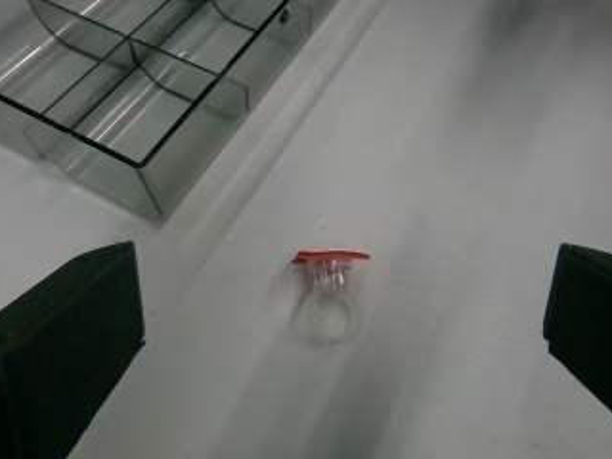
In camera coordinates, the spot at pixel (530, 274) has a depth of 6.7in.
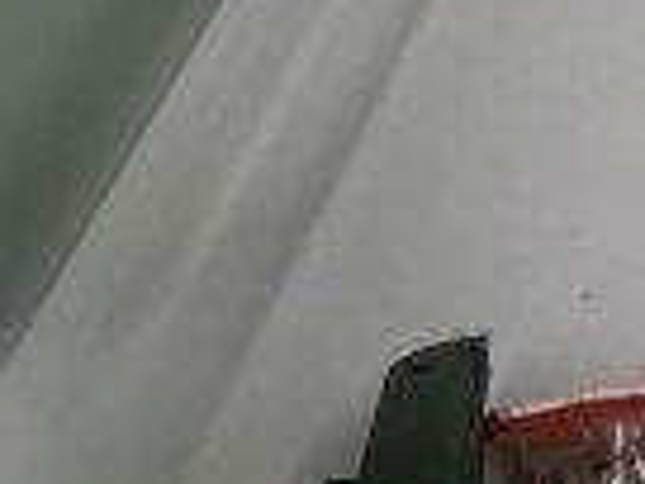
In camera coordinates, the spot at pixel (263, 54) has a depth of 5.4in.
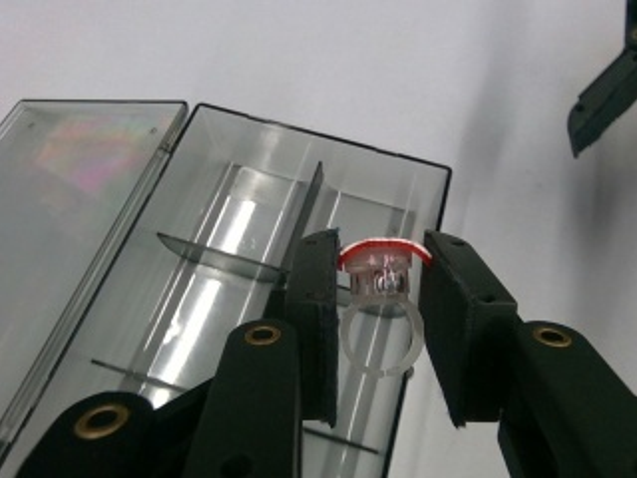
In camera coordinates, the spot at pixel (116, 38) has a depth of 11.2in.
